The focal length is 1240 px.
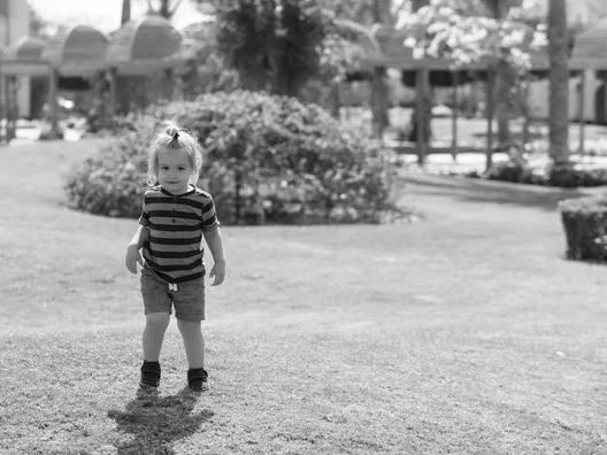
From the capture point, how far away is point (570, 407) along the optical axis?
6.61 m

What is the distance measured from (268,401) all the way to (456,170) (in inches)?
909

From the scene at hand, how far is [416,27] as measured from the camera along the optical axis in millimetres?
31878

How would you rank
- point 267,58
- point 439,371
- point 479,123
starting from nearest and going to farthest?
point 439,371 → point 267,58 → point 479,123

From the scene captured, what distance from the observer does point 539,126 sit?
48.9 meters

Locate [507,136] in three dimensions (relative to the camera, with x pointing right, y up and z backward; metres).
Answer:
(6.19, 2.77, -37.76)

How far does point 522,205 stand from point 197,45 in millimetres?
10903

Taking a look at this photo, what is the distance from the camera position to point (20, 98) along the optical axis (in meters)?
71.9

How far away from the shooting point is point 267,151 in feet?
55.7

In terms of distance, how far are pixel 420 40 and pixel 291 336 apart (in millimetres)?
24630

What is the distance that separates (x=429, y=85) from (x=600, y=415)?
32717 millimetres

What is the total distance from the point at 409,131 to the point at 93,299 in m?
33.1

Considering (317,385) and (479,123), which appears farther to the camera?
(479,123)

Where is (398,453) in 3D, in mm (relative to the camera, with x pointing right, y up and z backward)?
(408, -972, -5349)

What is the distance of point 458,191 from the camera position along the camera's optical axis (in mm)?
22126

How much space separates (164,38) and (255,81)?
319 inches

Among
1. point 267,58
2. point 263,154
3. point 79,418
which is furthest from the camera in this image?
point 267,58

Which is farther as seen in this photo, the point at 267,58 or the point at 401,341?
the point at 267,58

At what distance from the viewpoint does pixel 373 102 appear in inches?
1431

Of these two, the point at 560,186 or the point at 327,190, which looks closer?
the point at 327,190

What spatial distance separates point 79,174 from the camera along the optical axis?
57.2 feet

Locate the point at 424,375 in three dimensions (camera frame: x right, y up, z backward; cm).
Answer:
(66, -81, -682)

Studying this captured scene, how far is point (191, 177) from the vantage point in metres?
5.62
